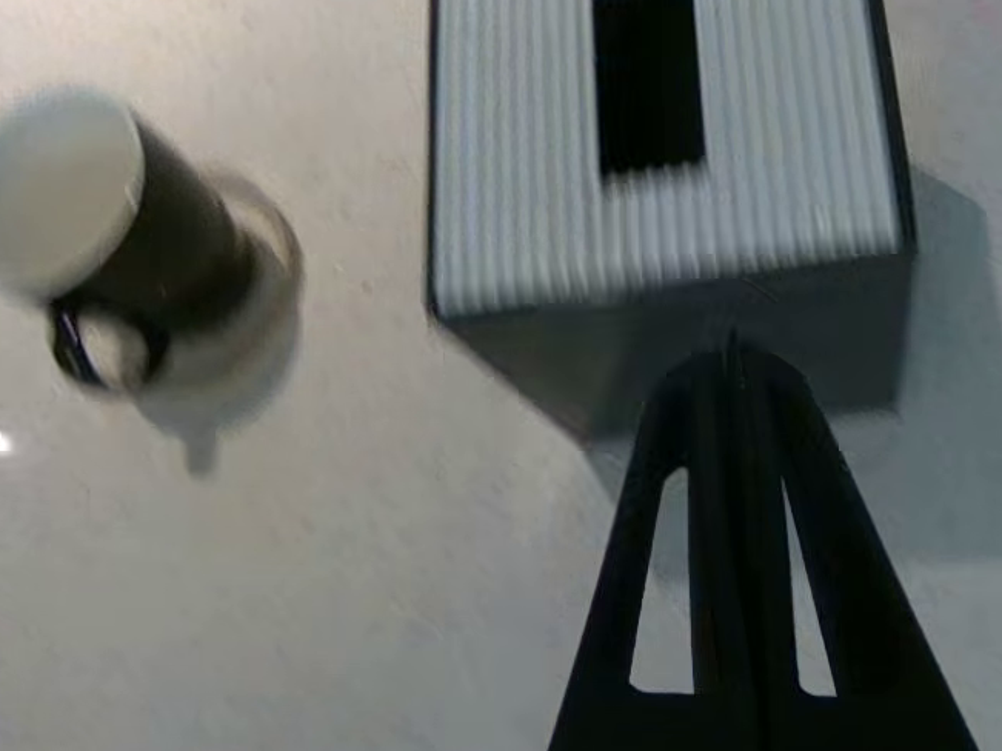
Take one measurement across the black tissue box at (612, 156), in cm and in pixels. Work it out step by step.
True size ≈ 12.8 cm
Edge pixels: (431, 176), (899, 125)
Size in pixels = sqrt((899 - 431)^2 + (176 - 125)^2) = 471 px
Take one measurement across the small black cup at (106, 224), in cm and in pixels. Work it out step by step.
True size ≈ 8.1 cm
Edge pixels: (23, 298), (182, 158)
Size in pixels = sqrt((182 - 23)^2 + (298 - 158)^2) = 212 px
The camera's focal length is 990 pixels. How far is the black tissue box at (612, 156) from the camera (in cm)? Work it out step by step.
Distance = focal length * true size / size in pixels = 990 * 12.8 / 471 = 26.9 cm
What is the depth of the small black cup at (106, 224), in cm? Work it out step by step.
Distance = focal length * true size / size in pixels = 990 * 8.1 / 212 = 37.8 cm
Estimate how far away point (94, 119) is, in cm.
39.3
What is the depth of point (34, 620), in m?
0.447
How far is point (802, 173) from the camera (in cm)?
25.4
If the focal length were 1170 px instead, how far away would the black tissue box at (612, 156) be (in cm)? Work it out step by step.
Distance = focal length * true size / size in pixels = 1170 * 12.8 / 471 = 31.8 cm
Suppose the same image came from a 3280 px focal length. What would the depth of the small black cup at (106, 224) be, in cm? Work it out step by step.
Distance = focal length * true size / size in pixels = 3280 * 8.1 / 212 = 125.3 cm
